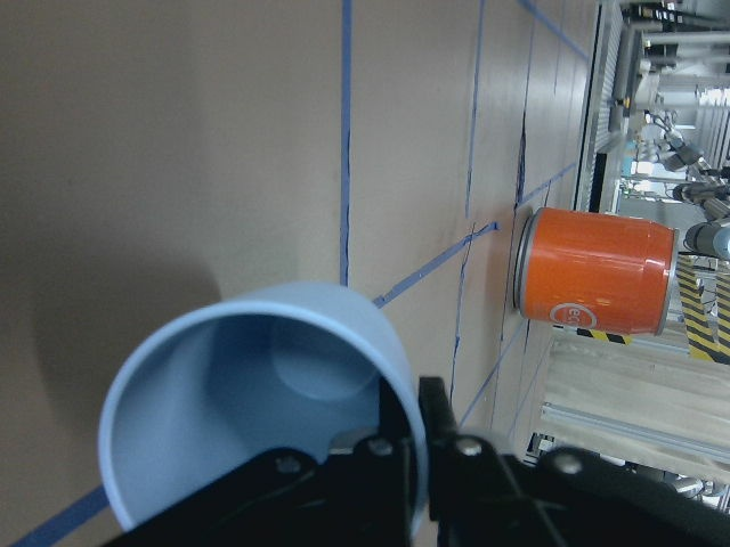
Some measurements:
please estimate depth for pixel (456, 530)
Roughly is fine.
10cm

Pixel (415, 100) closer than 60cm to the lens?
yes

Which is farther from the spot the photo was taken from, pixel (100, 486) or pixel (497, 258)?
pixel (497, 258)

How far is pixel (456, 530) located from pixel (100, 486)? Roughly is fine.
14cm

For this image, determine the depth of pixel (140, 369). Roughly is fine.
14cm

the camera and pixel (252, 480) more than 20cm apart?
no

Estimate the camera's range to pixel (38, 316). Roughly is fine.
15cm

